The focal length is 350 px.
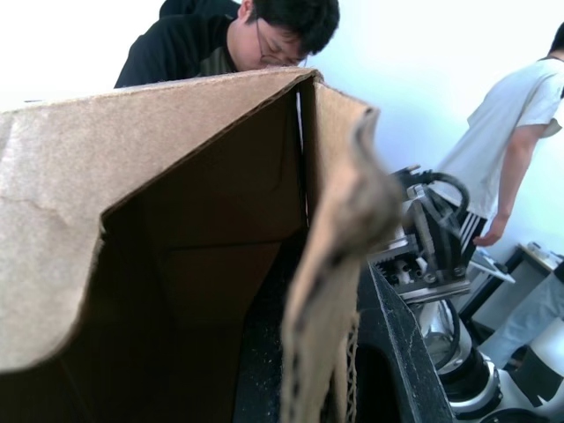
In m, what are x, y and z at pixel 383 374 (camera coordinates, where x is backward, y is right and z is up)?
(-0.060, 0.018, -0.029)

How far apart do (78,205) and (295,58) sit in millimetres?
871

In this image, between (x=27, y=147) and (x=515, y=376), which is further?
(x=515, y=376)

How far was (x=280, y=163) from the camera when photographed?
0.104m

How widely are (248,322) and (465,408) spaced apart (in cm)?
34.3

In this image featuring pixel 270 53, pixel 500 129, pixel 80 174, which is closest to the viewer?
pixel 80 174

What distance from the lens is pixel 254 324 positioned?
0.212 ft

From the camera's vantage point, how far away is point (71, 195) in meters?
0.054

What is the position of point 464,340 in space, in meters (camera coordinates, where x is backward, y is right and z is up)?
(-0.303, 0.161, -0.115)

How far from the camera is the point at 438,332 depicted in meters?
0.283

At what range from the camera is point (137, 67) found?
0.903 metres

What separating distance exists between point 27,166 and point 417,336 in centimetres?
7.4

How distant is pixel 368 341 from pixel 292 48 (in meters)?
0.856

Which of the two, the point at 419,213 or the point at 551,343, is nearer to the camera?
the point at 419,213

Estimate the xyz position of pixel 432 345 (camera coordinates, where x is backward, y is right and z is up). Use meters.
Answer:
(-0.290, 0.126, -0.114)

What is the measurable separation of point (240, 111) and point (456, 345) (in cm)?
30.9

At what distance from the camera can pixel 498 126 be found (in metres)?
1.187

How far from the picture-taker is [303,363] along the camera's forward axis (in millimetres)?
52

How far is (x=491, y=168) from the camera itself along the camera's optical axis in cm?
124.8

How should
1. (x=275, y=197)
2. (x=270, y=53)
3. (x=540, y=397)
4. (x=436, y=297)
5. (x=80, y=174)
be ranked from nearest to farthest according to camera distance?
(x=80, y=174) → (x=275, y=197) → (x=436, y=297) → (x=540, y=397) → (x=270, y=53)

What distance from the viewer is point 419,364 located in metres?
0.060

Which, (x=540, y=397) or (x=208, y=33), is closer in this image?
(x=540, y=397)

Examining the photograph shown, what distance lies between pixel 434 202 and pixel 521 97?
1.210 metres
